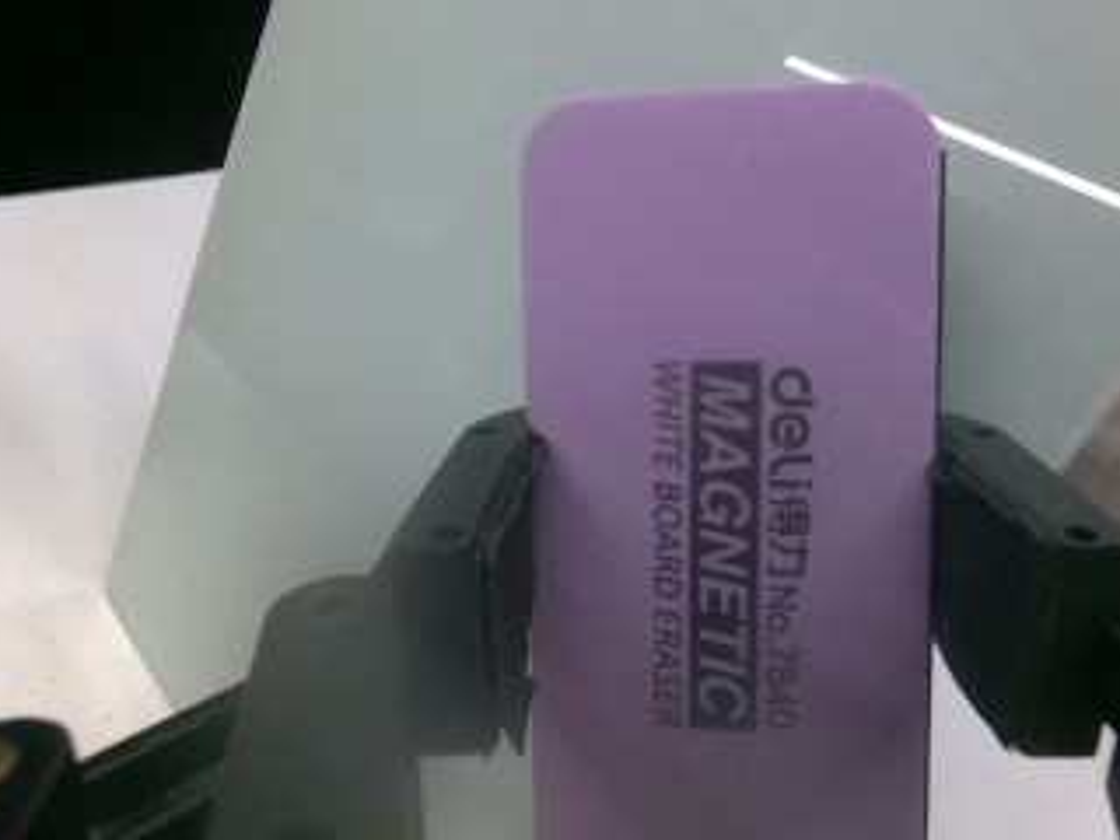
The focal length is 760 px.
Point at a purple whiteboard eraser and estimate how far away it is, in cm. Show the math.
Location: (733, 208)
Opposite edges: (547, 462), (929, 462)
Apparent span = 929 - 547 = 382 px
Actual span ≈ 4.3 cm
Depth = focal length × actual span / apparent span = 760 × 4.3 / 382 = 8.6 cm
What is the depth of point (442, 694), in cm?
7.2
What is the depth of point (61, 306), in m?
0.369
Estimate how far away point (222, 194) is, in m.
0.216
